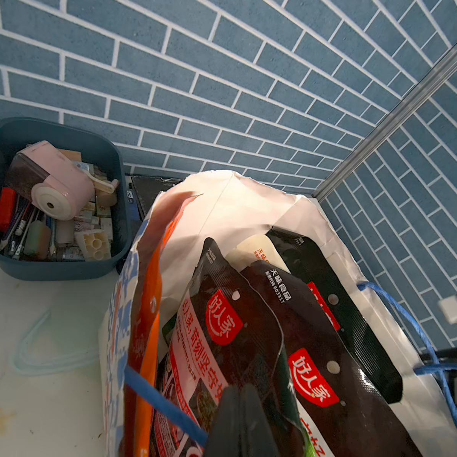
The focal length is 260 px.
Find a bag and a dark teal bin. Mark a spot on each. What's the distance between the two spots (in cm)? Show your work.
Bag: pixel (238, 208), depth ≈ 21.8 cm
Dark teal bin: pixel (17, 132), depth ≈ 38.1 cm
Difference across the image ≈ 35.4 cm
Depth difference = 38.1 - 21.8 = 16.3 cm
Straight-line distance = √(difference across the image² + depth difference²) = √(35.4² + 16.3²) = 39.0 cm
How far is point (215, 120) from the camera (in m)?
0.51
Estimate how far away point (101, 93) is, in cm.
39.6
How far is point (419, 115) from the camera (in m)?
0.67
